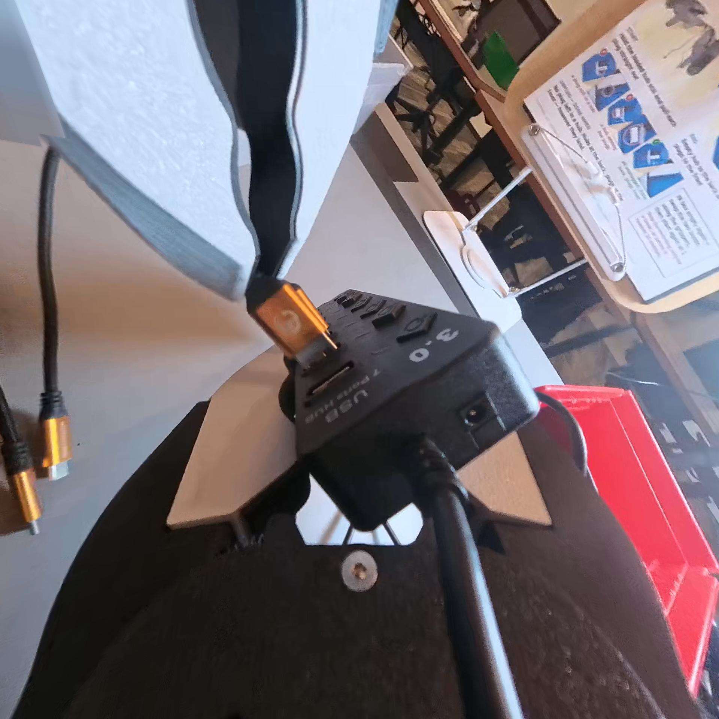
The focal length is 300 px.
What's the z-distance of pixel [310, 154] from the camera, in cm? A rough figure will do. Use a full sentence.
The estimated depth of pixel [310, 154] from the camera is 7 cm.
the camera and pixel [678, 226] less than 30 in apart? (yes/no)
Yes
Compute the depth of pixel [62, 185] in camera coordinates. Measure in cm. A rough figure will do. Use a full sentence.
In camera coordinates, pixel [62, 185] has a depth of 18 cm.
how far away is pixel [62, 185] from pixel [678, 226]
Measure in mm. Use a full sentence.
The straight-line distance between pixel [678, 226] and pixel [62, 185] is 562 mm.
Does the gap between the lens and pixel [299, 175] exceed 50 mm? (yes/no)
Yes
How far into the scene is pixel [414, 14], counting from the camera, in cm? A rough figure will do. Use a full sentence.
The camera is separated from pixel [414, 14] by 139 cm.
